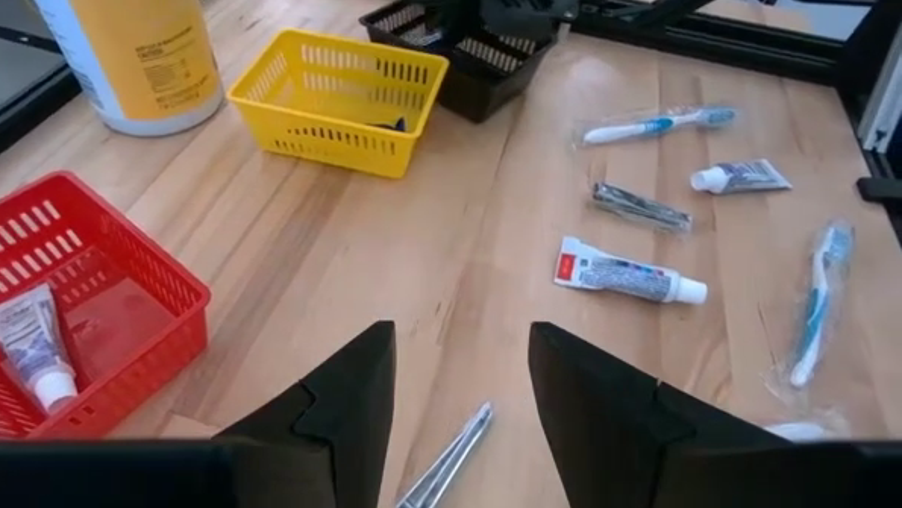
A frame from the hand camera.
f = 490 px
* **the red bin at (115, 290) lateral offset from the gripper axis:** left by 21.0 centimeters
* **the slim silver packet at (446, 463) forward separation from the jaw tips along the gripper's axis:** 11.3 centimeters
* **in-hand camera vertical offset from the tool axis to the slim silver packet at (446, 463):** down by 13.4 centimeters
